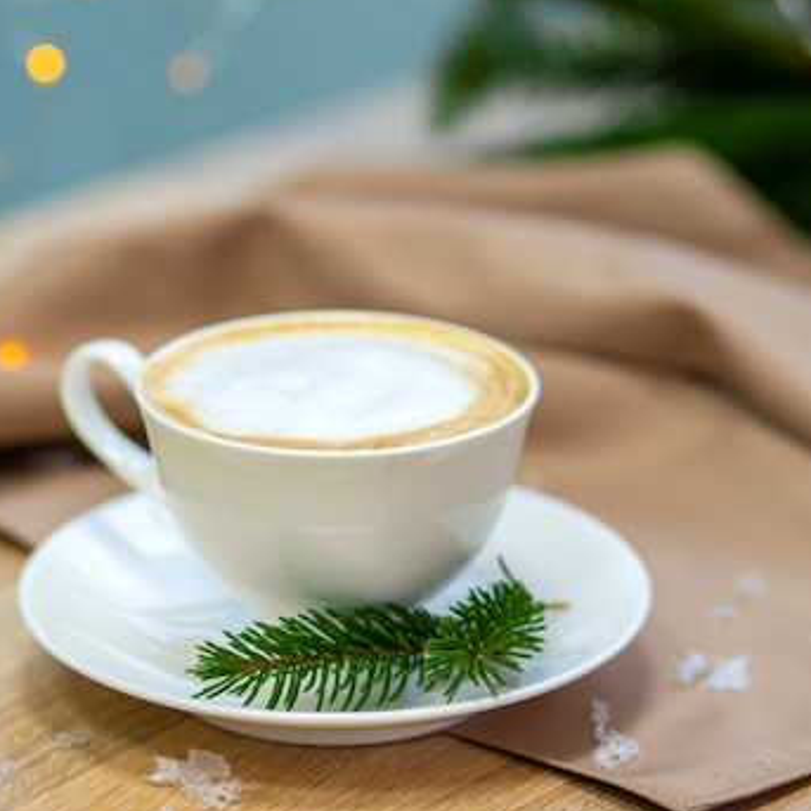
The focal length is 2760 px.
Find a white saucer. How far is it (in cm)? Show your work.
Position in the image: (180, 606)
Edge pixels: (24, 615), (649, 606)
Size in the image = sqrt((649 - 24)^2 + (615 - 606)^2) = 625 px
Real size ≈ 16.1 cm
Distance from the camera = focal length * real size / size in the image = 2760 * 16.1 / 625 = 71.1 cm
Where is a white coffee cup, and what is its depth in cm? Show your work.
Position in the image: (318, 448)
Edge pixels: (72, 424), (516, 466)
Size in the image = sqrt((516 - 72)^2 + (466 - 424)^2) = 446 px
Real size ≈ 10.9 cm
Distance from the camera = focal length * real size / size in the image = 2760 * 10.9 / 446 = 67.5 cm
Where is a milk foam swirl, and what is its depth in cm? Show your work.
Position in the image: (334, 381)
Edge pixels: (145, 381), (523, 381)
Size in the image = 523 - 145 = 378 px
Real size ≈ 9.6 cm
Distance from the camera = focal length * real size / size in the image = 2760 * 9.6 / 378 = 70.1 cm
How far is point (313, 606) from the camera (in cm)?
68.0
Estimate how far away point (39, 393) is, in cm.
83.0
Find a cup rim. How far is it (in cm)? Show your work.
Position in the image: (339, 450)
Edge pixels: (140, 384), (537, 388)
Size in the image = sqrt((537 - 140)^2 + (388 - 384)^2) = 397 px
Real size ≈ 9.8 cm
Distance from the camera = focal length * real size / size in the image = 2760 * 9.8 / 397 = 68.1 cm
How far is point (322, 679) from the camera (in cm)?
65.4
